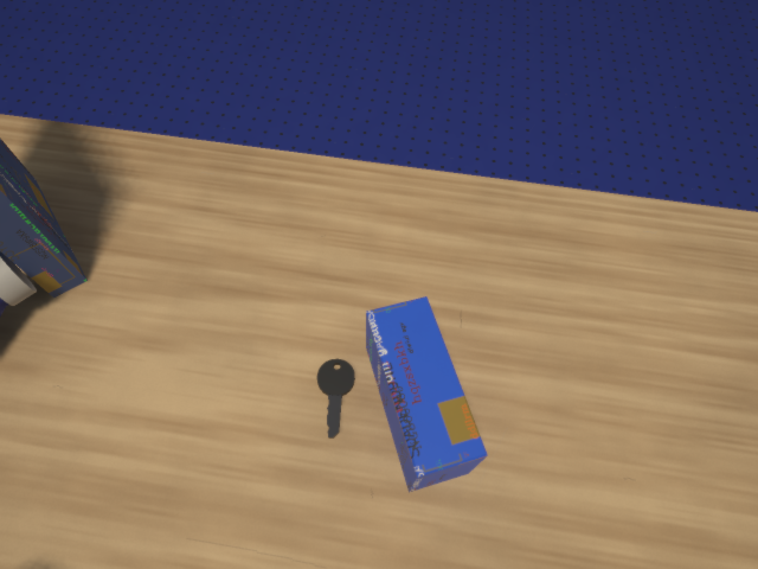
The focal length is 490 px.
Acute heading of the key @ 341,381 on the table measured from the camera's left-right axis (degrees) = 83
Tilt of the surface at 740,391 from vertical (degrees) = 90
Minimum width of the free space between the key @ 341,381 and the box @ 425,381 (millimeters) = 10
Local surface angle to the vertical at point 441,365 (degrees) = 90
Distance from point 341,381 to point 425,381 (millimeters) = 62
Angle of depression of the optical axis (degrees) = 60
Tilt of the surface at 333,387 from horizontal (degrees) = 1
